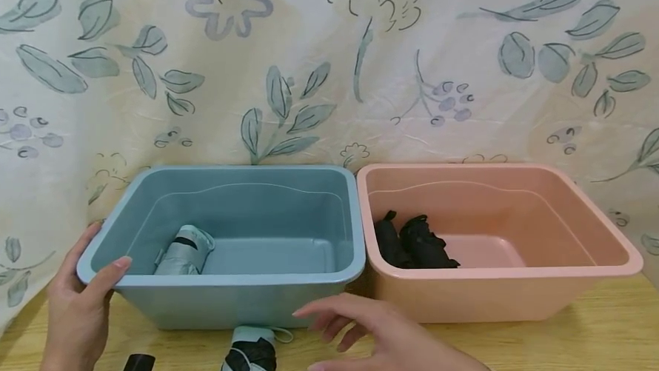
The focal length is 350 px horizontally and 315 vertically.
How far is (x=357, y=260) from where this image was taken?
0.400 m

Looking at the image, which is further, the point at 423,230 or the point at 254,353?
the point at 423,230

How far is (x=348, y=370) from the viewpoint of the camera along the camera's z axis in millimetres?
290

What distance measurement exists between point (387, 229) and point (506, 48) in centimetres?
33.2

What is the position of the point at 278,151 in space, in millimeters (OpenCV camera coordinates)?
(-79, -58, 538)

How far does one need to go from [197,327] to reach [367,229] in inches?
11.43

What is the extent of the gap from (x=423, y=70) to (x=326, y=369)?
1.333 feet

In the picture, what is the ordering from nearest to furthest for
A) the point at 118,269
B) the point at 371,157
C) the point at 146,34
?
1. the point at 118,269
2. the point at 146,34
3. the point at 371,157

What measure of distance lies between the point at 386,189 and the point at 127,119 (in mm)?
406

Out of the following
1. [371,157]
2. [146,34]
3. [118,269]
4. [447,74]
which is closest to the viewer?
[118,269]

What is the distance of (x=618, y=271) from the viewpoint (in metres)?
0.397

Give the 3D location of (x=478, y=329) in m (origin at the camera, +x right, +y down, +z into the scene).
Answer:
(0.213, 0.229, 0.493)

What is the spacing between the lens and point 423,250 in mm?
561

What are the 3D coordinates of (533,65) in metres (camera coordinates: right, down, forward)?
(0.269, -0.176, 0.460)

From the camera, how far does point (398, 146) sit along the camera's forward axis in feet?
1.823

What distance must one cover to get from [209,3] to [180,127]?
20.4 centimetres

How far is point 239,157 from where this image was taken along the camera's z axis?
0.540 meters

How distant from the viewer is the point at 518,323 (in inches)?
19.77

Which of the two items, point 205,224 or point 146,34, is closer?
point 146,34

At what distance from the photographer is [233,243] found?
0.619 metres

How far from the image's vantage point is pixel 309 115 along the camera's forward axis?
48.7 centimetres

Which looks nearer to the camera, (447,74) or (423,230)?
(447,74)

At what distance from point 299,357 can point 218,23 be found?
47.4cm
